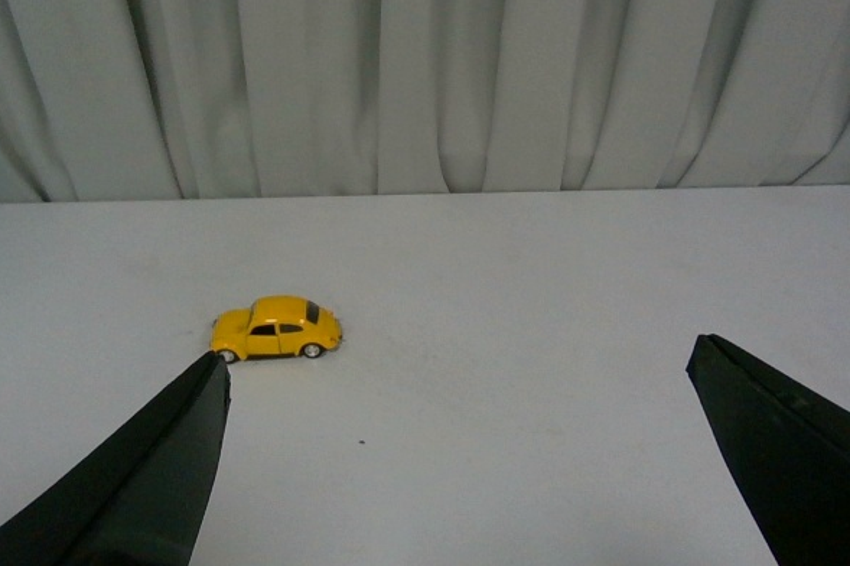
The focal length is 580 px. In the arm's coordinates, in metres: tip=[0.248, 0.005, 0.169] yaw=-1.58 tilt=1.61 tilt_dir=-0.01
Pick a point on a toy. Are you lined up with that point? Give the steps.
Toy: at (283, 327)
Going straight down, the gripper lands: below the image
Gap right in the image: about -0.093 m
Gap up in the image: about 0.274 m
Image right, in the arm's axes = (cos(yaw), sin(yaw)) = (cos(-1.58), sin(-1.58)) = (-0.009, -1.000)
Image up, in the arm's axes = (-sin(yaw), cos(yaw)) = (1.000, -0.009)
Move = gap right * image right + gap up * image up = -0.093 * (-0.009, -1.000) + 0.274 * (1.000, -0.009) = (0.275, 0.091) m
Target = tip + move = (0.248, 0.005) + (0.275, 0.091) = (0.523, 0.096) m
Length of the move = sqrt(0.275^2 + 0.091^2) = 0.290 m
Lined up (within 0.02 m)? 0.290 >= 0.02, so no
